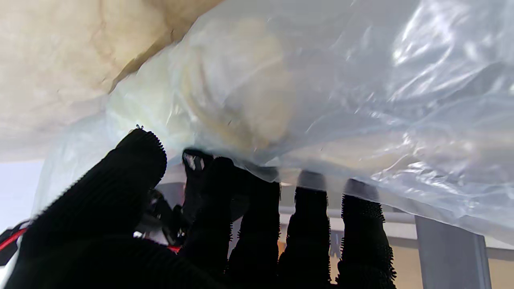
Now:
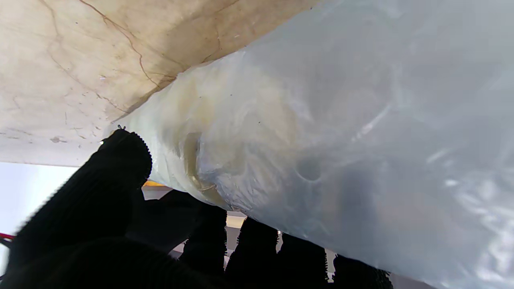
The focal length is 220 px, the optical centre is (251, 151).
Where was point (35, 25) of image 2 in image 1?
[84, 16]
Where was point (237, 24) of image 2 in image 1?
out of view
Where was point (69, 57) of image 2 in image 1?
[109, 41]
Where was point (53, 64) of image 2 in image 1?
[95, 51]
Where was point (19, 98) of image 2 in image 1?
[61, 91]
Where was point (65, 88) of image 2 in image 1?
[102, 73]
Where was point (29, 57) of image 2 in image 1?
[74, 48]
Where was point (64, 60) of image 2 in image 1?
[105, 46]
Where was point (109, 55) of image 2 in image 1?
[144, 33]
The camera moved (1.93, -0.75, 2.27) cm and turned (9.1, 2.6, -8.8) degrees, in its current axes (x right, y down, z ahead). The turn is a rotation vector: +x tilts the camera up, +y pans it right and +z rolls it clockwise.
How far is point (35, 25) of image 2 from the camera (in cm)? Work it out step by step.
Same point in image 1: (84, 16)
Lens distortion: small
Without the rotation = (84, 16) rotated by (-9.1, -2.6, 8.8) degrees = (103, 34)
Shift in x = 103 - 35 = 68 px
Pixels from centre = 103 - 251 = -148 px
Depth = (focal length * move right - pixels from centre * move ahead) / shift = (220 * 1.93 - (-148) * 2.27) / 68 = (424.6 - (-335.96)) / 68 = 760.56 / 68 = 11.2 cm
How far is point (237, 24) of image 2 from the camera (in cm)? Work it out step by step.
Same point in image 1: out of view, so can't triangulate
Depth by eye ≈ 11.2 cm
